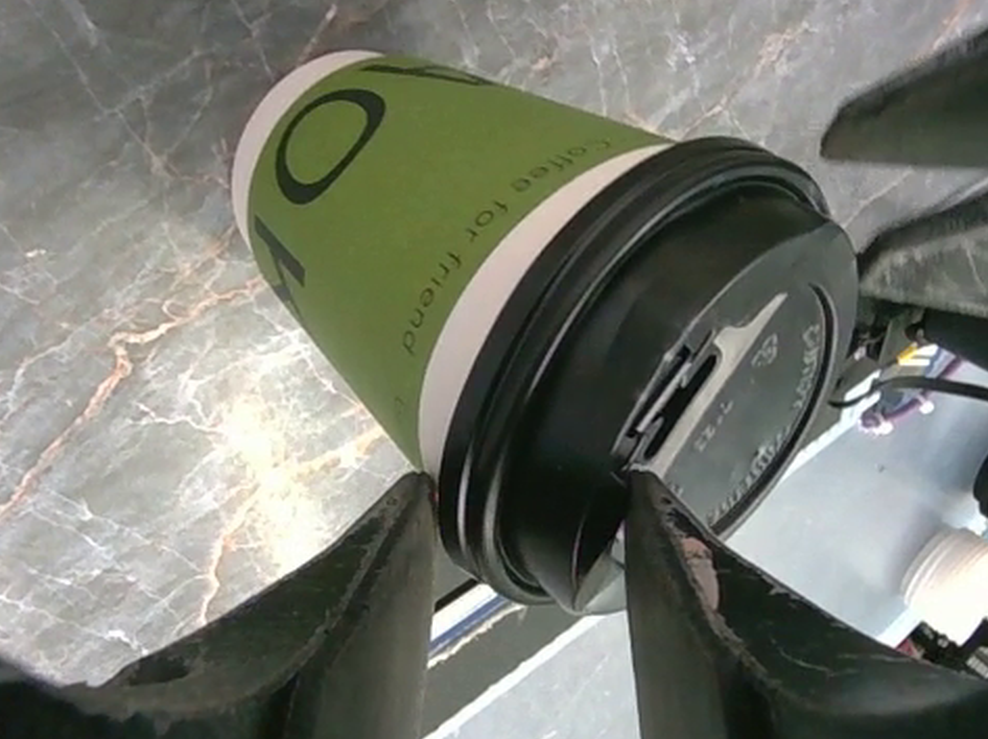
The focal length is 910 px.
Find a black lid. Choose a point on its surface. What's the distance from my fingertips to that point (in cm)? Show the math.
Where the fingertips would meet: pixel (527, 488), depth ≈ 14.9 cm
Black lid: pixel (656, 362), depth ≈ 12.6 cm
Forward = object depth - fingertip depth = 12.6 - 14.9 = -2.3 cm
Right of the fingertips ≈ 1.8 cm
Down from the fingertips ≈ -2.0 cm
Total distance = √(forward² + right² + down²) = √((-2.3)² + 1.8² + (-2.0)²) = 3.5 cm
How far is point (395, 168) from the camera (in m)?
0.159
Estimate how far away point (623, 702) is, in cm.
50.6
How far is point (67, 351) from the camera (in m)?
0.198
